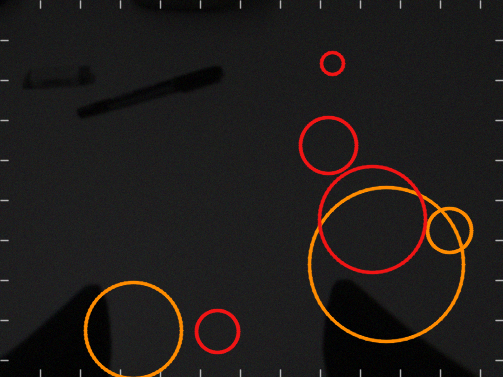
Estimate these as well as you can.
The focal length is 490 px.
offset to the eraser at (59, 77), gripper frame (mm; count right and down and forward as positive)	(-140, -6, 368)
